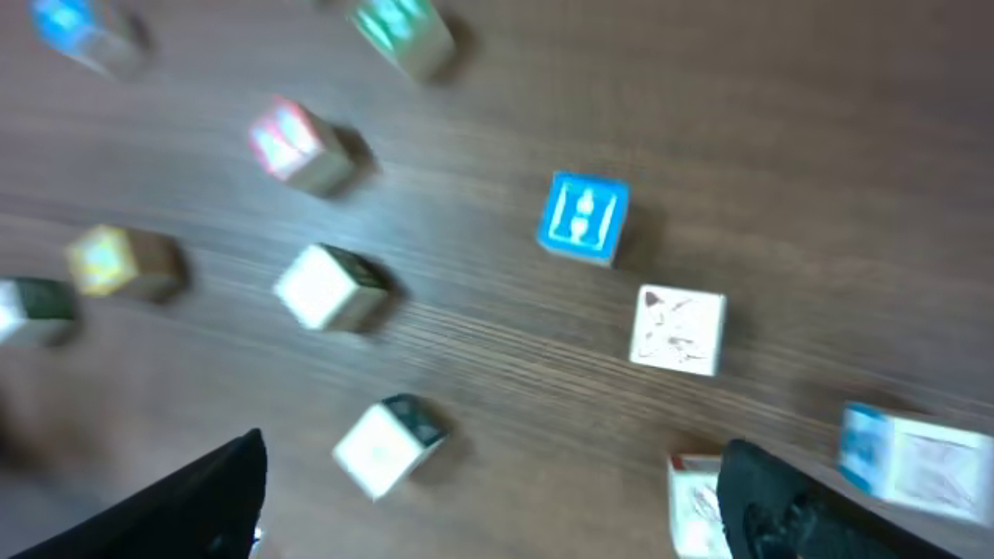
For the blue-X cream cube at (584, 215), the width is 31 mm.
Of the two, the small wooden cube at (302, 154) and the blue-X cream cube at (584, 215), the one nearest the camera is the blue-X cream cube.
